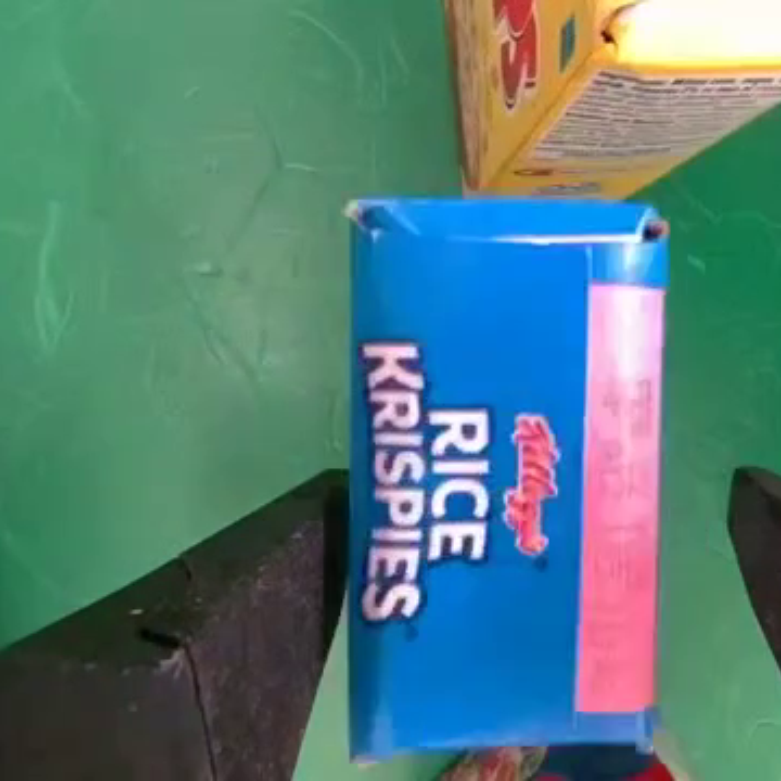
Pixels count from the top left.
Question: From the tips of the fingers, how far forward along the approach axis is the yellow box located at column 638, row 79? I need it in centimetres.
Answer: 1.0 centimeters.

Question: How far off are the gripper fingertips from the blue box located at column 502, row 469? I need it in centimetres.
Answer: 2.3 centimeters.

Question: How far must the arm move sideways so the gripper is aligned with the yellow box located at column 638, row 79? I need it in centimetres.
Answer: Right: 1.0 centimeters.

